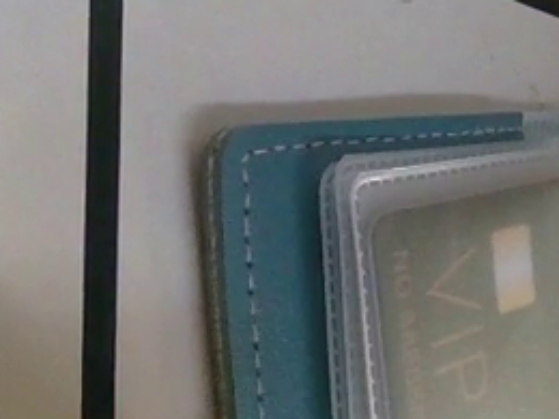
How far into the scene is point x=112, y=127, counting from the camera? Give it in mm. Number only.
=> 86
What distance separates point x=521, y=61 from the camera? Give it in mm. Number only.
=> 139
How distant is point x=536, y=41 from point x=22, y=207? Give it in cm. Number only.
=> 9.5
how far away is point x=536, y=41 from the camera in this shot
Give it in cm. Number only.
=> 14.2
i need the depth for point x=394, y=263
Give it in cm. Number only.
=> 9.8
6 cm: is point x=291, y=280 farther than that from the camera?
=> Yes.
